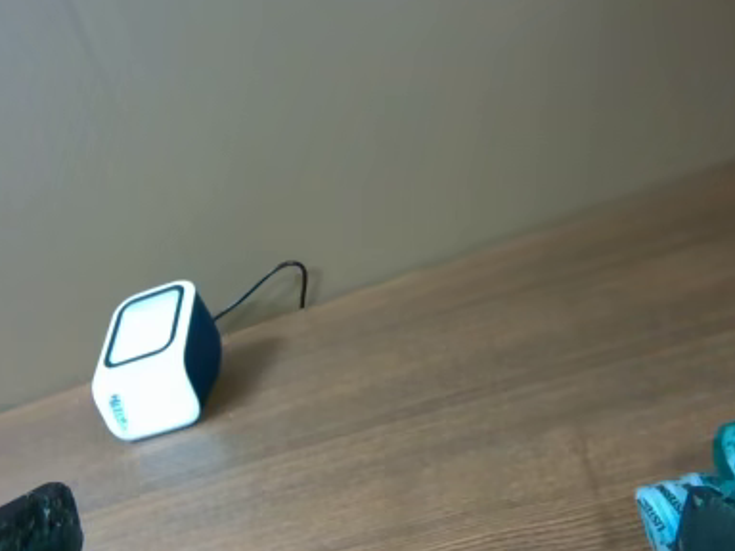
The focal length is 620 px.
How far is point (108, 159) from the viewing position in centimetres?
60.2

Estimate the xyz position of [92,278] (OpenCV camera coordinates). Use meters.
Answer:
(-0.287, 0.003, 0.652)

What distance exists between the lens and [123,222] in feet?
2.059

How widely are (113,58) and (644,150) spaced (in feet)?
1.640

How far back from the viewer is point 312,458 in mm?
426

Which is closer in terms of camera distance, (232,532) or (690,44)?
(232,532)

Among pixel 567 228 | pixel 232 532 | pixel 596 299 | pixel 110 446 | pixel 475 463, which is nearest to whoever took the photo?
pixel 475 463

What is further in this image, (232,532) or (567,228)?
(567,228)

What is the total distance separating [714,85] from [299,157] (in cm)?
39.2

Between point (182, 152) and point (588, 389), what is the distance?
1.394 ft

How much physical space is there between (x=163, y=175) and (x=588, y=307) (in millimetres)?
410

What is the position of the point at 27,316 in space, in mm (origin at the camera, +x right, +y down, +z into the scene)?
(-366, 45, 672)

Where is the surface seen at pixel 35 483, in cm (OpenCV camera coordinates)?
(-28.8, 18.1, 53.8)

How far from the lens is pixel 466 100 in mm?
575

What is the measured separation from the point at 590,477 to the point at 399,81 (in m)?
0.387

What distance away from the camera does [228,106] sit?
0.581 metres

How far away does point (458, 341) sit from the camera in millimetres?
487

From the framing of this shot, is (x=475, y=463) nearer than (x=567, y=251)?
Yes

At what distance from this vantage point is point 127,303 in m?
0.591

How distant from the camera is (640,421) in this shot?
1.127 feet

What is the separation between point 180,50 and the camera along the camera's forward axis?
56.1 centimetres

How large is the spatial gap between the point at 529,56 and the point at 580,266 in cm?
19.7

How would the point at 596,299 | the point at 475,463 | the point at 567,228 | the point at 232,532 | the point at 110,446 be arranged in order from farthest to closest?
the point at 567,228 → the point at 110,446 → the point at 596,299 → the point at 232,532 → the point at 475,463
